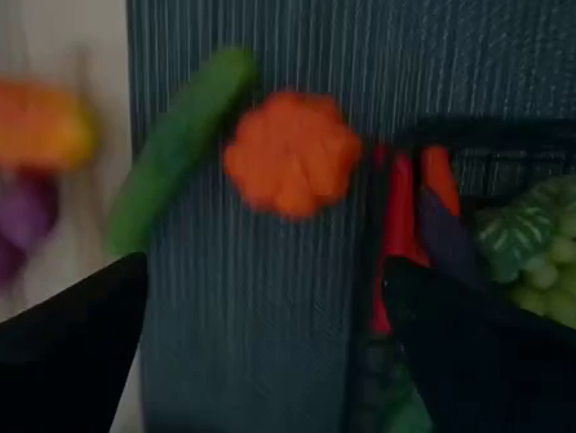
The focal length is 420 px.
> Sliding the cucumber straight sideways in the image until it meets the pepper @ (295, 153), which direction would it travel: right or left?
right
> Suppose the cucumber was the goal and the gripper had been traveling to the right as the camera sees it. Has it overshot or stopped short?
overshot
